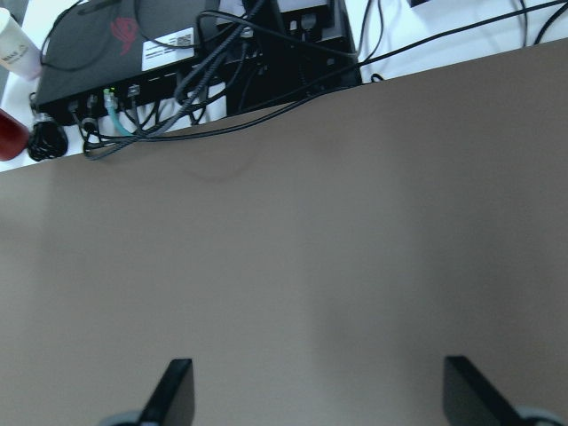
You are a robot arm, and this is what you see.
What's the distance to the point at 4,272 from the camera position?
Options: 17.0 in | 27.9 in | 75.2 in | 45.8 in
17.0 in
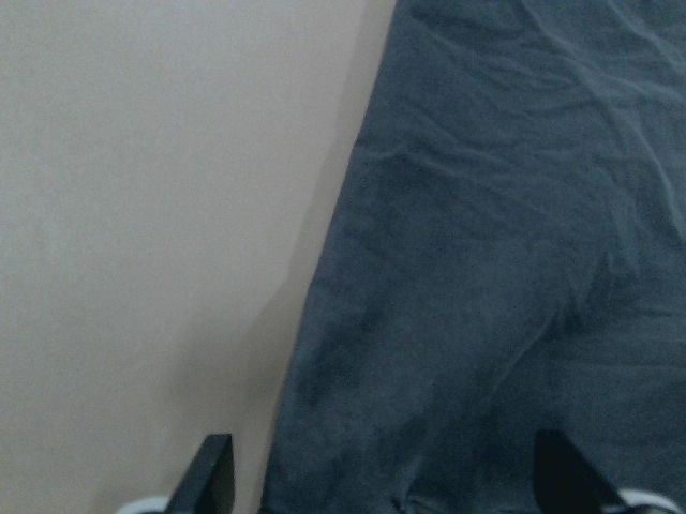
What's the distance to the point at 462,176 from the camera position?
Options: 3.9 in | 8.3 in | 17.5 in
8.3 in
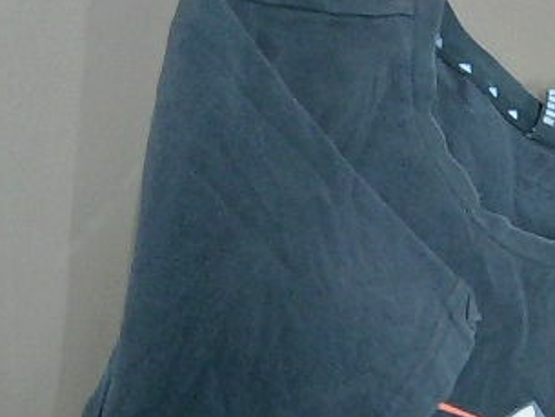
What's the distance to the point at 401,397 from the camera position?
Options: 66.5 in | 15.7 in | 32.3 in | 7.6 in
15.7 in
